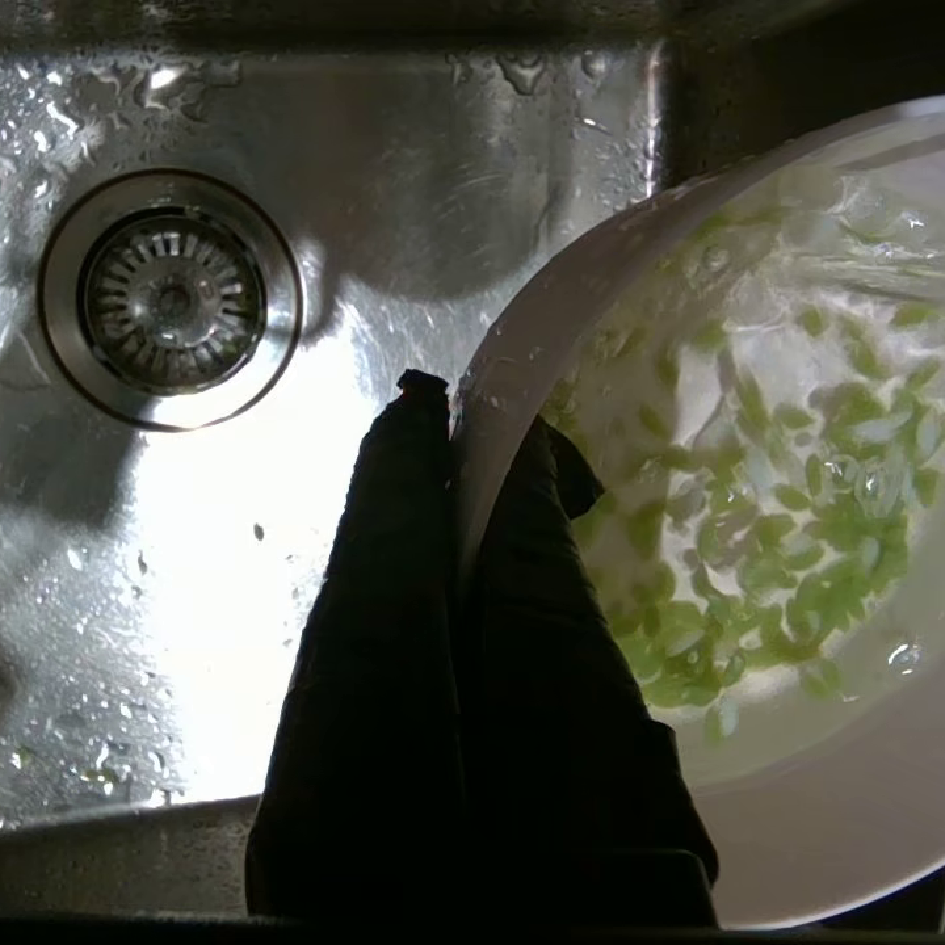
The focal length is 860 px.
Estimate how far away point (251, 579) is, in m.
0.43
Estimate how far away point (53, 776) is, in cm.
44.9
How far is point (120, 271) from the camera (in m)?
0.38
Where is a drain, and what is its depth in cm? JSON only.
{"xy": [171, 297], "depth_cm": 39.0}
